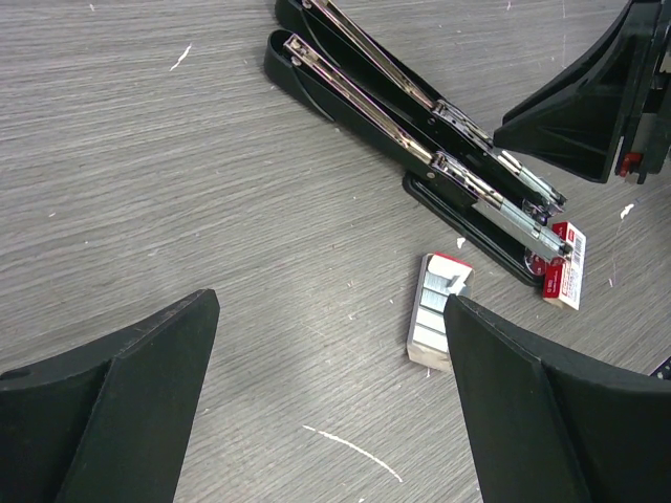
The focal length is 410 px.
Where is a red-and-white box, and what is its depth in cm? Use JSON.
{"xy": [562, 285], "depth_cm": 33.4}
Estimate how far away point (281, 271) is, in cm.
26.3
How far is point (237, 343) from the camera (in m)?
0.24
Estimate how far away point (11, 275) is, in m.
0.20
